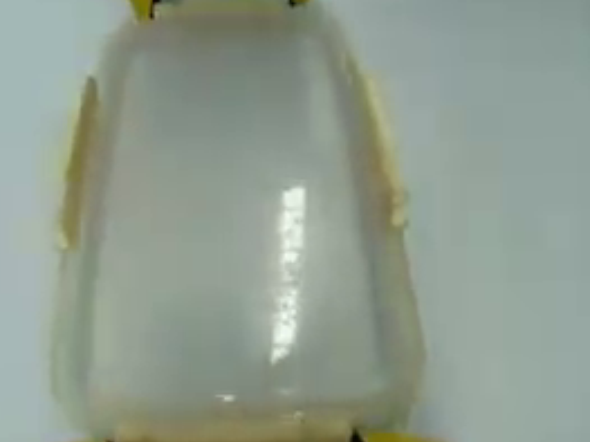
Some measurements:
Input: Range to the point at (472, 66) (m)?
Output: 0.200 meters.
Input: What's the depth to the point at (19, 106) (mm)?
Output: 184 millimeters.
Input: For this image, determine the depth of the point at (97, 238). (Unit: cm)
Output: 15.0 centimeters.
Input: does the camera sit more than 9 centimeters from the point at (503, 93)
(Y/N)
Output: Y.
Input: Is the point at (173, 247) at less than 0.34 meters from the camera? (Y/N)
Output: Y.
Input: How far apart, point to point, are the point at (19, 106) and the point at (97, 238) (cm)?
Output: 8.8 centimeters.
